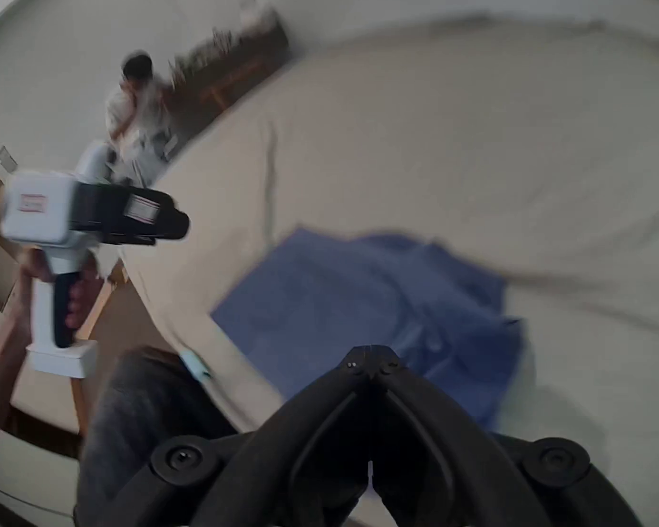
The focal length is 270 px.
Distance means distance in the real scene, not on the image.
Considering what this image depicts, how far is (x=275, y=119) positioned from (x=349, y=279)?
55.0cm

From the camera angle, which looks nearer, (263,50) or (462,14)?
(462,14)

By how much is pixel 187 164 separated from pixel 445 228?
846mm

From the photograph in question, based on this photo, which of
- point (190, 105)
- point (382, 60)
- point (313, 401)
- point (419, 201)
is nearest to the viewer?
point (313, 401)

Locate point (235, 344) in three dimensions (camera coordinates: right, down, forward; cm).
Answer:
(-10.6, 9.0, 28.4)

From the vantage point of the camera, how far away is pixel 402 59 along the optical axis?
0.554 m

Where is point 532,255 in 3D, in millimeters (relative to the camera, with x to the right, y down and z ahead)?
(170, -2, 184)

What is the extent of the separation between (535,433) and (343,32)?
1.740 m

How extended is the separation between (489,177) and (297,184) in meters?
0.266

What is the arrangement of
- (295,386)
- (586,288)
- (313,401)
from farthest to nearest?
(295,386) → (586,288) → (313,401)

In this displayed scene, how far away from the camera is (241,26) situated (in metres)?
1.367

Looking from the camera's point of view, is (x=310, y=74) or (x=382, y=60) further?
(x=310, y=74)

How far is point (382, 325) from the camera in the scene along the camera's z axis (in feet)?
0.709

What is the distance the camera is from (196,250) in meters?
0.431

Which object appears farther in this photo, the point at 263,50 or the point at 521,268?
the point at 263,50

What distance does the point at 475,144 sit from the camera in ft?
0.924

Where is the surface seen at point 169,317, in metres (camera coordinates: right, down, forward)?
(-0.247, 0.086, 0.370)

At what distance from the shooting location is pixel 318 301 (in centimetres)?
26.2

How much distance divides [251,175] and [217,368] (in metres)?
0.349

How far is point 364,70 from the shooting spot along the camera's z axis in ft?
1.964

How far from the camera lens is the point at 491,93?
0.326 m

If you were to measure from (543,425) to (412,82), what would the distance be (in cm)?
58.4

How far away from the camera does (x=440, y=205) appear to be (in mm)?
258
